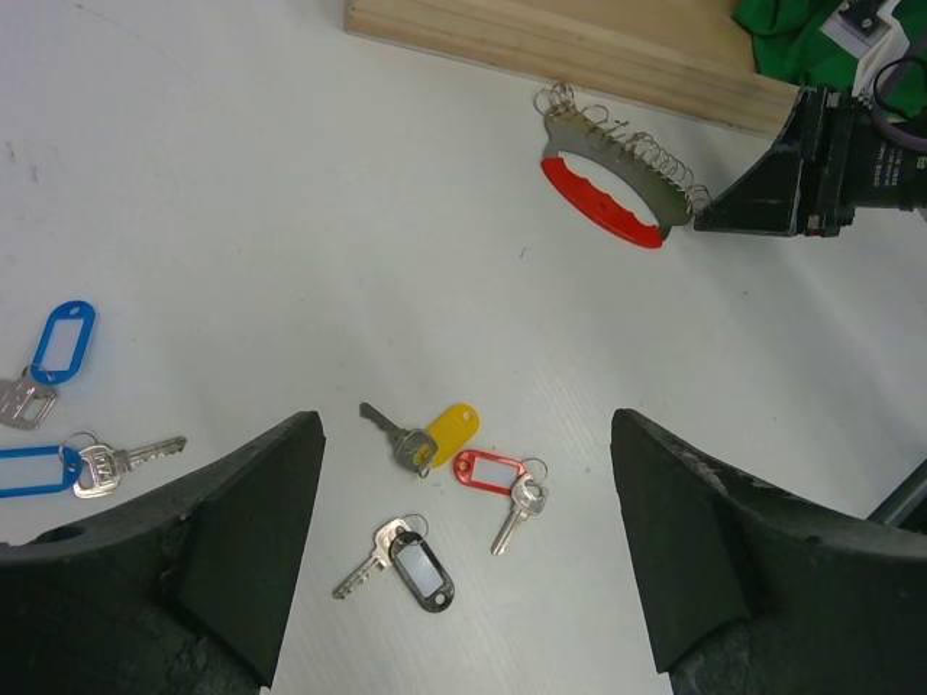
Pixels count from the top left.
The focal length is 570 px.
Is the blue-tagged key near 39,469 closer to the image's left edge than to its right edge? yes
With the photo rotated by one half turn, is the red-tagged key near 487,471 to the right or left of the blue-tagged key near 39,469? left
